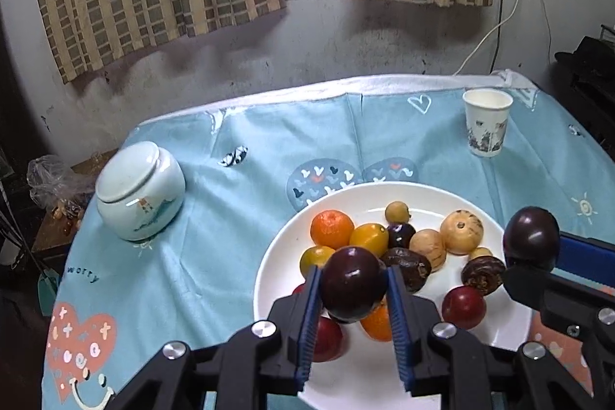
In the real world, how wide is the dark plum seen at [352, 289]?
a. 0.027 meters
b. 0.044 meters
a
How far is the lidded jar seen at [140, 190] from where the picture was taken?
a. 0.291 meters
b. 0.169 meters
a
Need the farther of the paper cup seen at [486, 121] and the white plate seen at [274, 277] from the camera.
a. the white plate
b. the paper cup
b
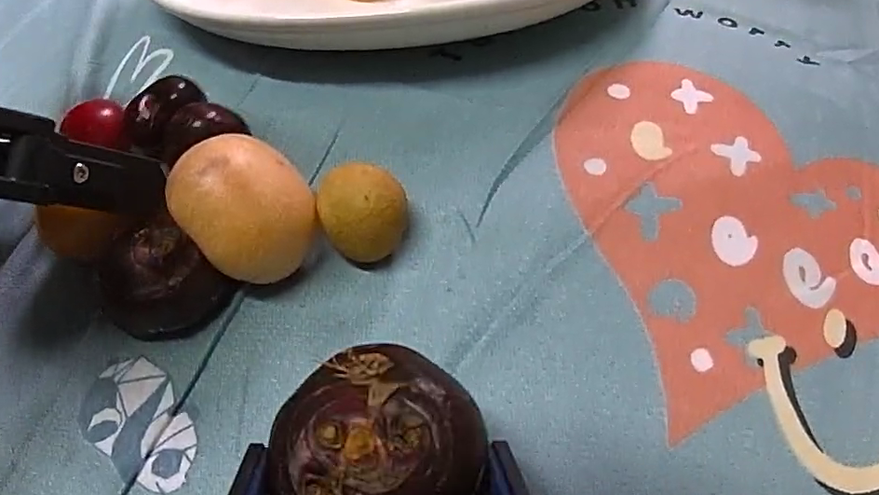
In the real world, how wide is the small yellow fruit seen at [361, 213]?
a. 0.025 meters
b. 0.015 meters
a
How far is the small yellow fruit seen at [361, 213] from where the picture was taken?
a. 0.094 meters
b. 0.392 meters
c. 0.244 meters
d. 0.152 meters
d
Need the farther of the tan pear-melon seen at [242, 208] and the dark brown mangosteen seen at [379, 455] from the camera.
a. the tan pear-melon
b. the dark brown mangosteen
a
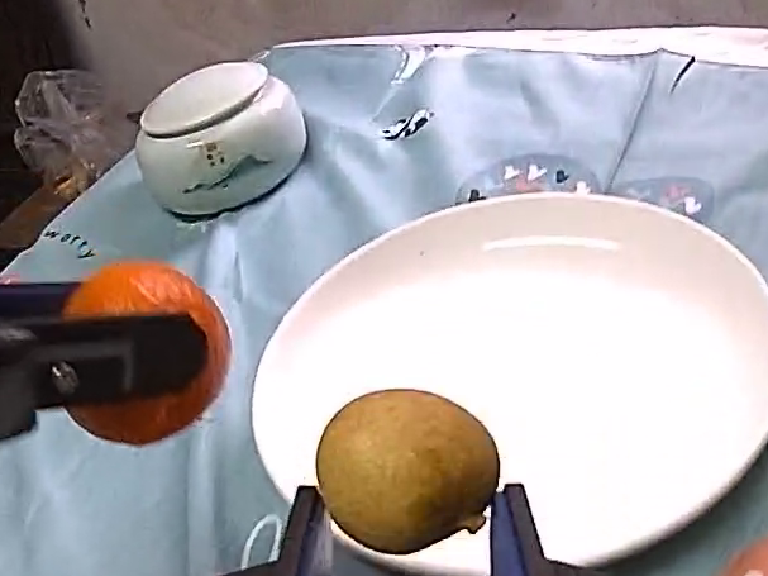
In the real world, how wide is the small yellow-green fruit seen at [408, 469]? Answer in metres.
0.027 meters.
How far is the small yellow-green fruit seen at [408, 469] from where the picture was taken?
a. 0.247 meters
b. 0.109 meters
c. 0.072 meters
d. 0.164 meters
b
